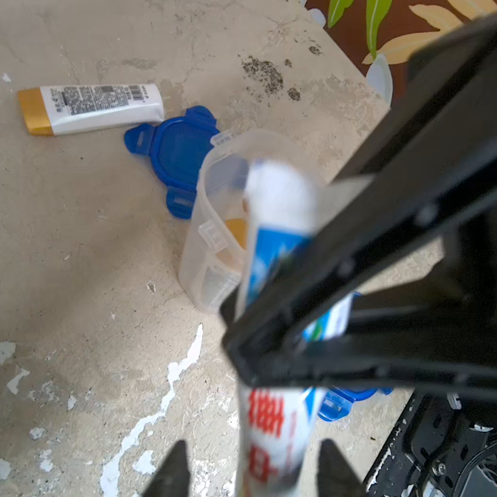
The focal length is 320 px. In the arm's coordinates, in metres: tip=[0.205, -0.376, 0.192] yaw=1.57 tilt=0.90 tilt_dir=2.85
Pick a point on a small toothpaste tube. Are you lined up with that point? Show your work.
Small toothpaste tube: at (267, 465)
Where the gripper would land if lowered vertically: (254, 459)
Offset right in the picture ≈ -0.003 m
Offset up in the picture ≈ 0.001 m
Picture right, in the arm's axes = (cos(yaw), sin(yaw)) = (cos(1.57), sin(1.57)) = (0.001, 1.000)
Picture up, in the arm's axes = (-sin(yaw), cos(yaw)) = (-1.000, 0.001)
Move = offset right × picture right + offset up × picture up = -0.003 × (0.001, 1.000) + 0.001 × (-1.000, 0.001) = (-0.001, -0.003) m
Goal = tip + move = (0.205, -0.376) + (-0.001, -0.003) = (0.204, -0.379) m
Length of the move = √((-0.001)² + (-0.003)²) = 0.003 m
Lined up (within 0.02 m)? 0.003 < 0.02, so yes
